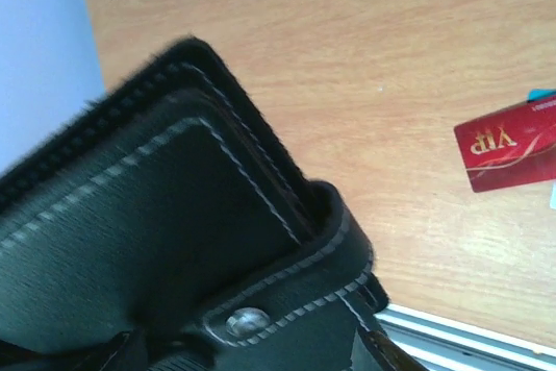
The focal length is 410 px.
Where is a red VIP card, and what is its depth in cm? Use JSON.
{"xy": [528, 142], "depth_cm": 27.4}
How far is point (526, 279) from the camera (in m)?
0.305
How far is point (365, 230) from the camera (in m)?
0.388
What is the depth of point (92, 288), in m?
0.085
